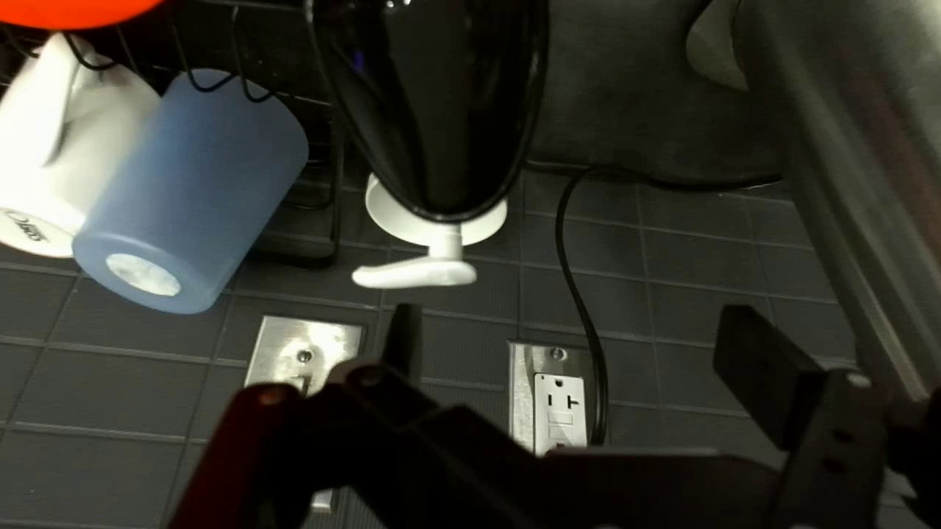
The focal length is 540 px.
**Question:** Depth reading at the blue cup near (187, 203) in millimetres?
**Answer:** ~274 mm

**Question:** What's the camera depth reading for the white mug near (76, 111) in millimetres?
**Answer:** ~281 mm

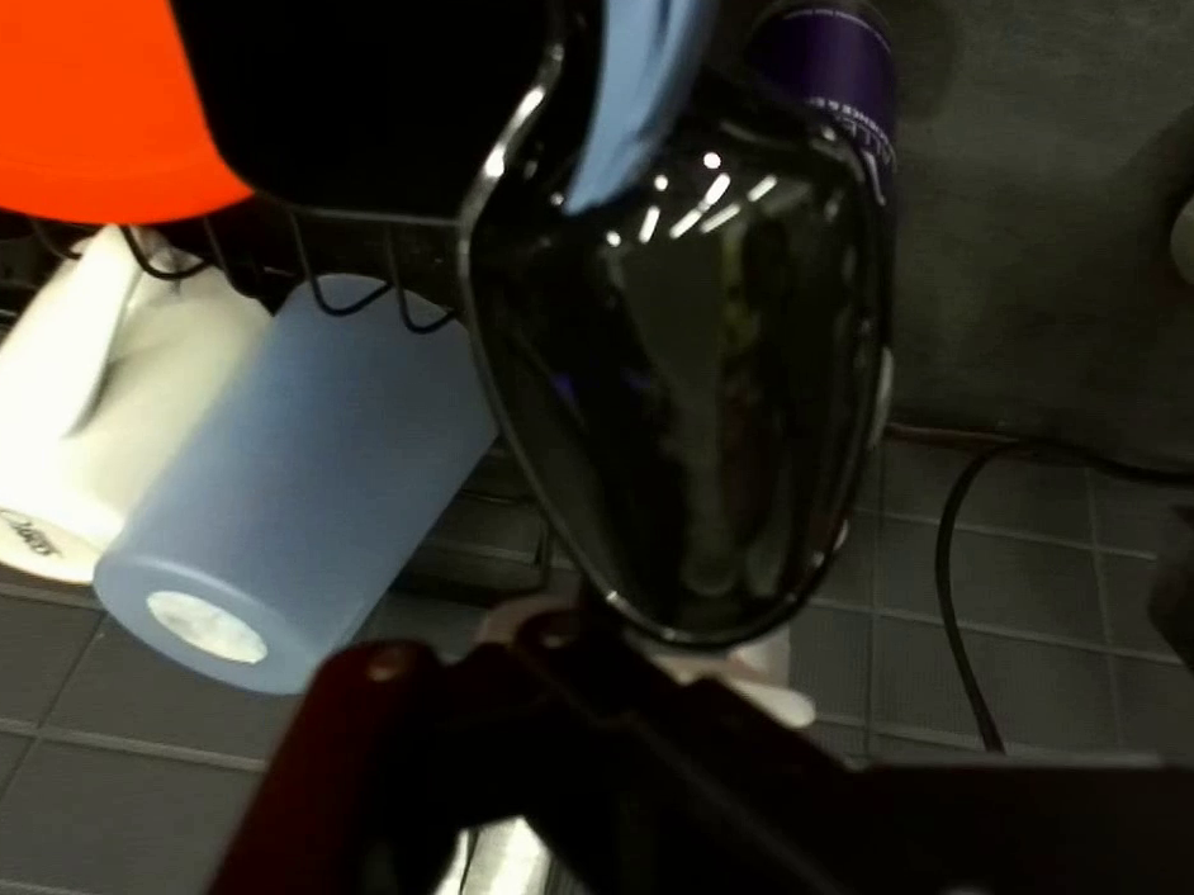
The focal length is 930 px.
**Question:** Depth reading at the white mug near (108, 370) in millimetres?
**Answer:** ~286 mm

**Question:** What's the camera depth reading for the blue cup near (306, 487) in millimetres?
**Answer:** ~280 mm

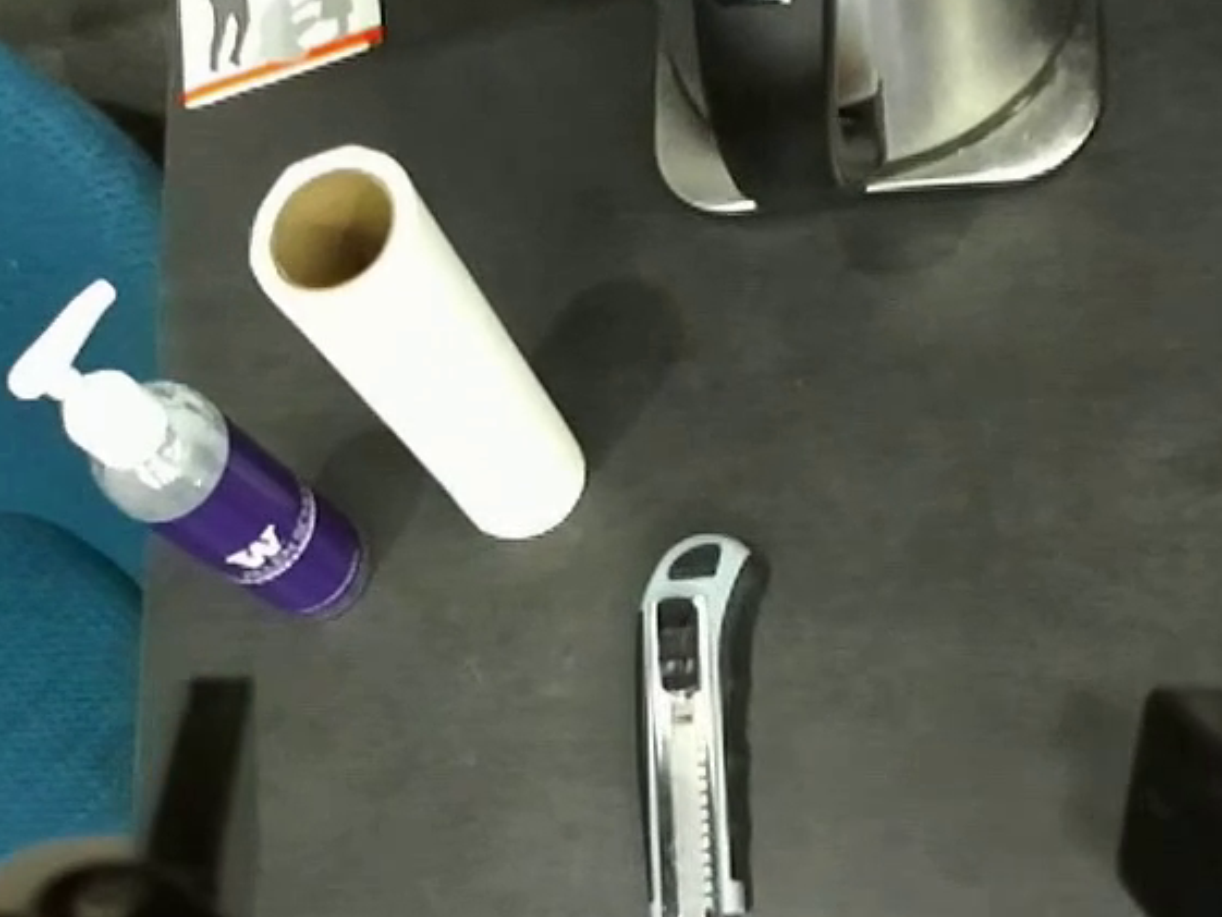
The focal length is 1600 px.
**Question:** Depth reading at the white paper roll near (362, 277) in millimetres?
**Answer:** ~461 mm

